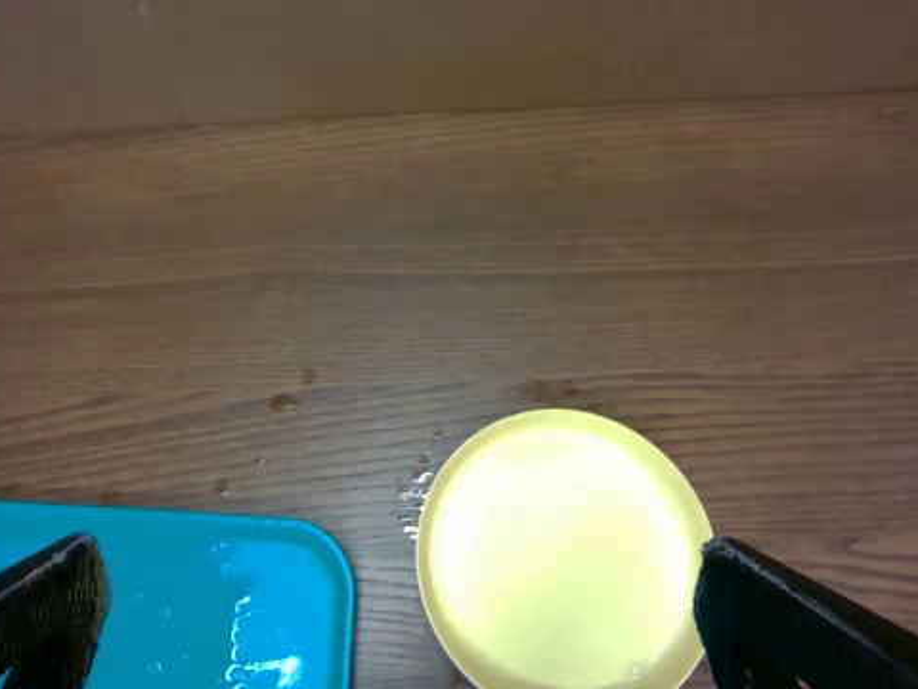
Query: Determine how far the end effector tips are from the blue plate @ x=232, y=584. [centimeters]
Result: Estimated at 35.9 cm.
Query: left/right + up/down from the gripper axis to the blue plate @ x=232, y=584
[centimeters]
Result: You'd move 11.2 cm left and 24.7 cm down.
